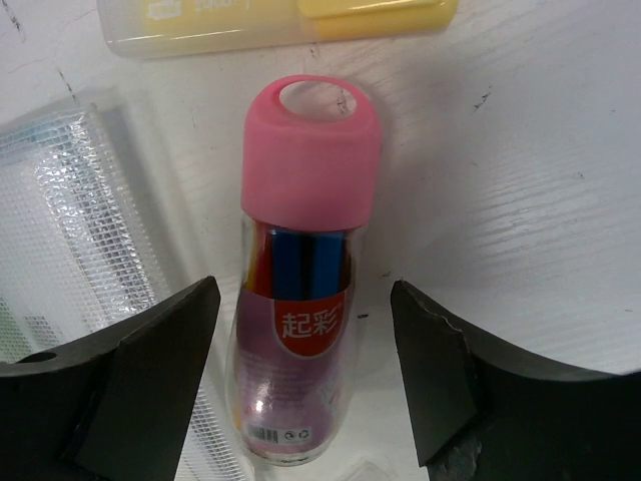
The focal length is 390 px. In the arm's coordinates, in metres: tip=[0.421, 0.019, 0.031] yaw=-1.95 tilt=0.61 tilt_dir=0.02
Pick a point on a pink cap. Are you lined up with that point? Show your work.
Pink cap: pixel (305, 200)
Going straight down, the gripper lands at: (304, 290)
Error right in the image ≈ 0.010 m
Error up in the image ≈ 0.040 m
Image right, in the arm's axes = (cos(yaw), sin(yaw)) = (cos(-1.95), sin(-1.95)) = (-0.370, -0.929)
Image up, in the arm's axes = (-sin(yaw), cos(yaw)) = (0.929, -0.370)
Move = error right * image right + error up * image up = 0.010 * (-0.370, -0.929) + 0.040 * (0.929, -0.370) = (0.033, -0.024) m
Goal = tip + move = (0.421, 0.019) + (0.033, -0.024) = (0.454, -0.005) m
Length of the move = sqrt(0.033^2 + (-0.024)^2) = 0.041 m
Lined up (within 0.02 m)? 0.041 >= 0.02, so no
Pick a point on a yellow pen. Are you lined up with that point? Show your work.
Yellow pen: pixel (280, 20)
Going straight down, the gripper lands at: (304, 290)
Error right in the image ≈ -0.006 m
Error up in the image ≈ 0.091 m
Image right, in the arm's axes = (cos(yaw), sin(yaw)) = (cos(-1.95), sin(-1.95)) = (-0.370, -0.929)
Image up, in the arm's axes = (-sin(yaw), cos(yaw)) = (0.929, -0.370)
Move = error right * image right + error up * image up = -0.006 * (-0.370, -0.929) + 0.091 * (0.929, -0.370) = (0.087, -0.028) m
Goal = tip + move = (0.421, 0.019) + (0.087, -0.028) = (0.508, -0.009) m
Length of the move = sqrt(0.087^2 + (-0.028)^2) = 0.091 m
Lined up (within 0.02 m)? 0.091 >= 0.02, so no
